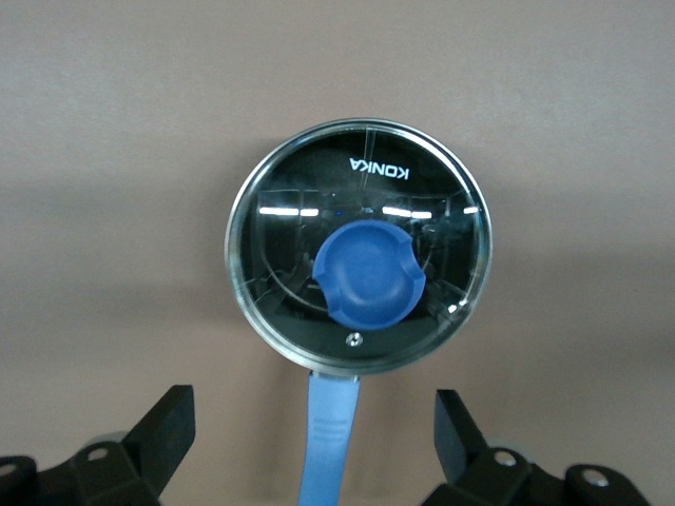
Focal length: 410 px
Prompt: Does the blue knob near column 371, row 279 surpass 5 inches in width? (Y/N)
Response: N.

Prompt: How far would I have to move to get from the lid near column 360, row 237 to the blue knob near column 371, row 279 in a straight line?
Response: 1.0 inches or so.

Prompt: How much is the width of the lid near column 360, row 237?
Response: My estimate is 6.7 inches.

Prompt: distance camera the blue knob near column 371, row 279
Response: Depth: 8.8 inches.

